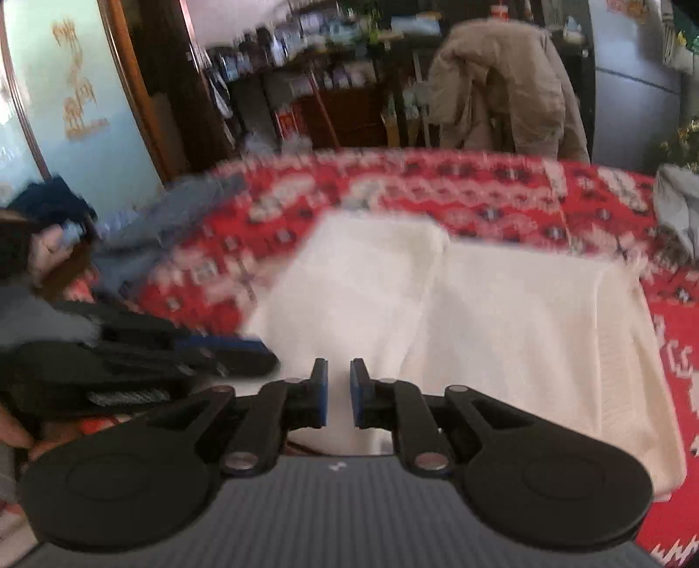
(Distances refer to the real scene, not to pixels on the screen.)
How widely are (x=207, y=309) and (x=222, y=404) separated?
23.2 centimetres

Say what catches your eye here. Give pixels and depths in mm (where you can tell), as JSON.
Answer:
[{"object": "cream knit sweater", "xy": [502, 332], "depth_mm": 184}, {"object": "crumpled grey garment", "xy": [677, 206]}, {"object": "red patterned cloth", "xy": [481, 197], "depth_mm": 347}]

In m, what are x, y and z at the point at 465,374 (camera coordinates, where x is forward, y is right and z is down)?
(0.172, 0.074, 0.050)

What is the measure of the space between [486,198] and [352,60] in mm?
1586

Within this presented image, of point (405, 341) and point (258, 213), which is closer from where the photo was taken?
point (405, 341)

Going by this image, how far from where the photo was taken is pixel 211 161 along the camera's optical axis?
7.250 ft

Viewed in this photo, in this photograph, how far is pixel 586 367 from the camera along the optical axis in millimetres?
145

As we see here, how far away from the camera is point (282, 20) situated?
1614mm

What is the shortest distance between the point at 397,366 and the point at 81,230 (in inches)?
54.99

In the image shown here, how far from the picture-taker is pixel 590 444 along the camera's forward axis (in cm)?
4.8

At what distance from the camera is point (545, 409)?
14.0 cm

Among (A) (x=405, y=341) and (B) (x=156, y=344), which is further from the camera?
(A) (x=405, y=341)

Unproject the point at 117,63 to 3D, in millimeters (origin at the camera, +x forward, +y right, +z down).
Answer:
(1137, -1194, -1224)

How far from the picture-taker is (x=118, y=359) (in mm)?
118

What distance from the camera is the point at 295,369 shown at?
0.627ft

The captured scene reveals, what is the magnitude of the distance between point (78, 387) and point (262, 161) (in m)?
0.61

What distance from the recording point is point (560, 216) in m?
0.29

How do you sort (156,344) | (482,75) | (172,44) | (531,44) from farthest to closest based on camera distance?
(172,44) > (482,75) > (531,44) > (156,344)
